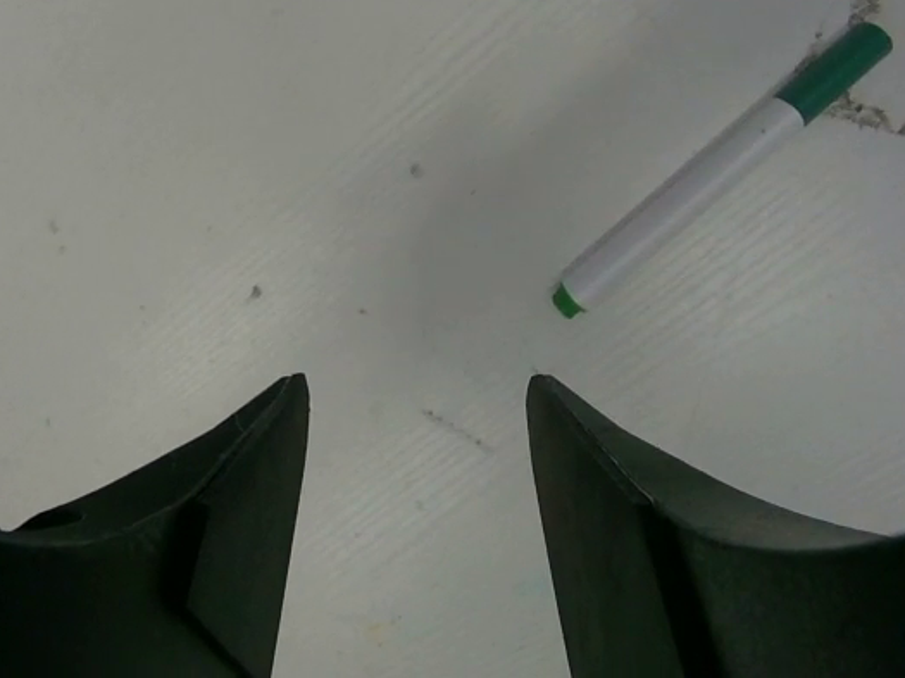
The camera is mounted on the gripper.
Along whichever side is longest, how long is the white pen at <685, 204> in centimetres?
=> around 12.5 cm
What distance is the white pen at <685, 204> from the camera at in centimetres?
=> around 22.0 cm
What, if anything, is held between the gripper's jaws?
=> The gripper's jaws are open and holding nothing.
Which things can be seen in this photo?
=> A white marker with a green cap and the two dark jaws of a gripper are in view.
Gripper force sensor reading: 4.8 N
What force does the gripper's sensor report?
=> 4.8 N
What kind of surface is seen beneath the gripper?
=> A scuffed, whitish flat surface
Find the true width of the white pen at <685, 204>. Measure in centimetres.
=> around 1.5 cm
